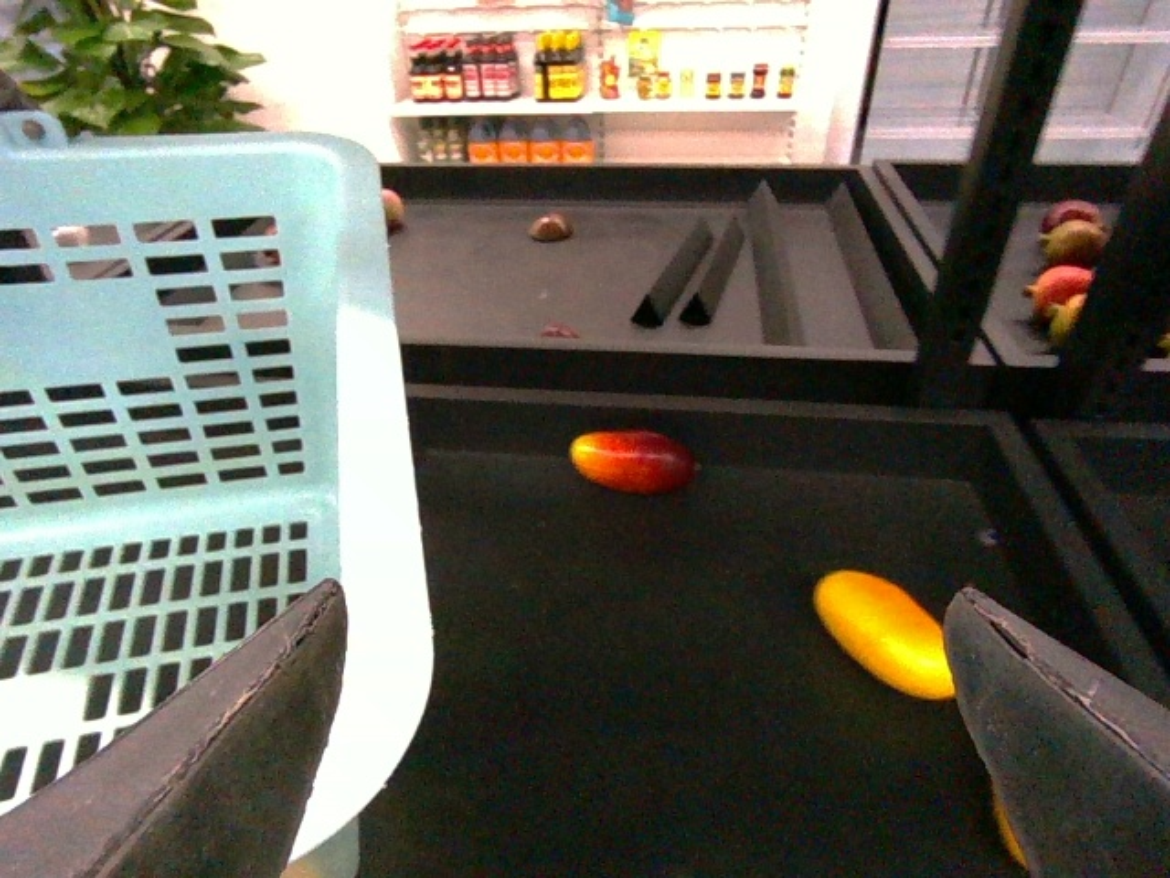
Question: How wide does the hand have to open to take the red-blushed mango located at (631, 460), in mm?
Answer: 64 millimetres.

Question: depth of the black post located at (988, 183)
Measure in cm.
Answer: 63.9 centimetres.

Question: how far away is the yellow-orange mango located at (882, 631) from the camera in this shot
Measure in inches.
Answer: 20.9 inches.

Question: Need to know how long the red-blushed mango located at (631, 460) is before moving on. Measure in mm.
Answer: 126 millimetres.

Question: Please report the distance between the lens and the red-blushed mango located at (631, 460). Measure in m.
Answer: 0.726 metres.

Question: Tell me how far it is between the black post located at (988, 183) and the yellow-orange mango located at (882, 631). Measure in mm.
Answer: 408 millimetres.

